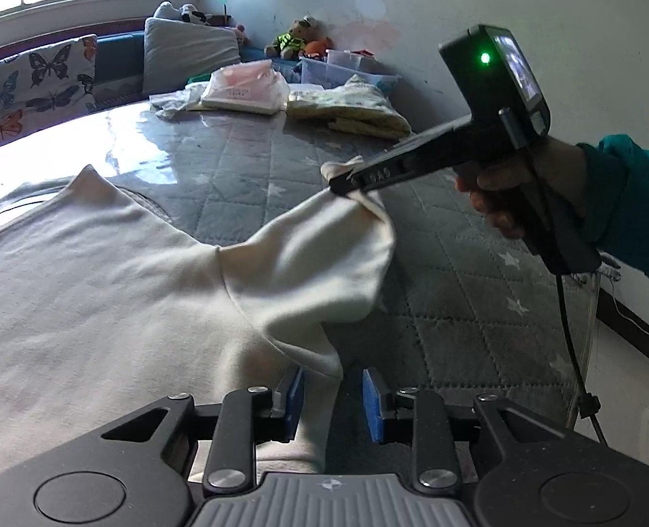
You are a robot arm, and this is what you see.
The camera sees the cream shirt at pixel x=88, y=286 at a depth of 20.0 cm.
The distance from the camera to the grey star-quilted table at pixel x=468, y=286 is 27.2 cm.
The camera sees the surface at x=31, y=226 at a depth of 23.4 cm.
